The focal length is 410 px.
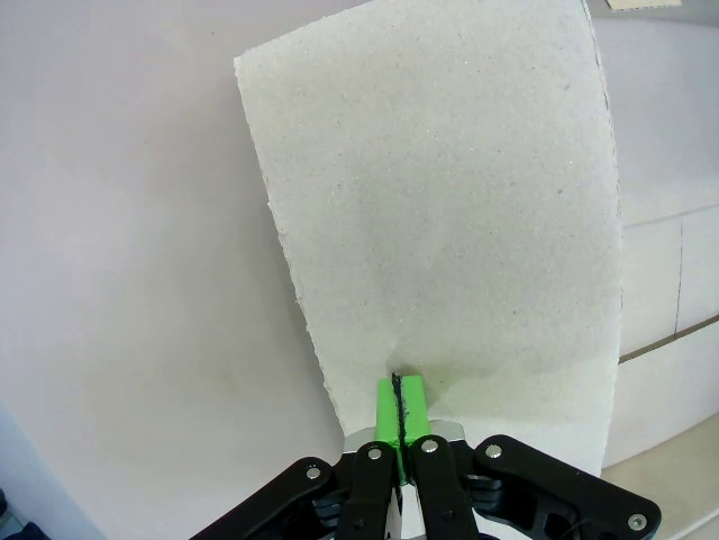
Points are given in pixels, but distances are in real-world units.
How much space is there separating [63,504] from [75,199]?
1.278 feet

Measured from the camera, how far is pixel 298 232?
13.9 cm

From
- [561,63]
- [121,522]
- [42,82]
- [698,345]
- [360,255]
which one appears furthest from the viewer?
[121,522]

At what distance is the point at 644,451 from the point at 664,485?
4.1cm

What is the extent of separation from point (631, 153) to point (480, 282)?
15.4 cm

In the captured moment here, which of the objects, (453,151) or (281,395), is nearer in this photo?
(453,151)

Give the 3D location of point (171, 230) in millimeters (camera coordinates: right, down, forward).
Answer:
(-107, -25, 217)

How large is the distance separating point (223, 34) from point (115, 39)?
71 millimetres

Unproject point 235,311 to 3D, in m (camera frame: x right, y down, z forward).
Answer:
(-0.073, 0.022, 0.233)

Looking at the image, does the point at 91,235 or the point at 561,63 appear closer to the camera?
the point at 561,63

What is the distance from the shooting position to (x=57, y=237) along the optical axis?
22.1 centimetres

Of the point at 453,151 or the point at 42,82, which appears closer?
the point at 453,151

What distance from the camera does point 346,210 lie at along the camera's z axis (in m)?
0.131

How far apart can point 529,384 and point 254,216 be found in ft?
0.519

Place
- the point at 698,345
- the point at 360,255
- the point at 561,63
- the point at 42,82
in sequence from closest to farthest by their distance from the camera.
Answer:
the point at 561,63 < the point at 360,255 < the point at 42,82 < the point at 698,345

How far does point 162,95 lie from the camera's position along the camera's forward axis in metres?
0.190

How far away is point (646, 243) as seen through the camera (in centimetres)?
21.0

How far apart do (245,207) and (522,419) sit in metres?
0.169

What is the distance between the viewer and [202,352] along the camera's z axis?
0.245m

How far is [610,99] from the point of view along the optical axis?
18.2 centimetres

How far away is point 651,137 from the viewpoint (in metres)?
0.187

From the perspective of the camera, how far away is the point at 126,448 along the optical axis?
0.284 m

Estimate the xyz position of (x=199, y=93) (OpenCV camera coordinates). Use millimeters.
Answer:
(-84, -95, 190)
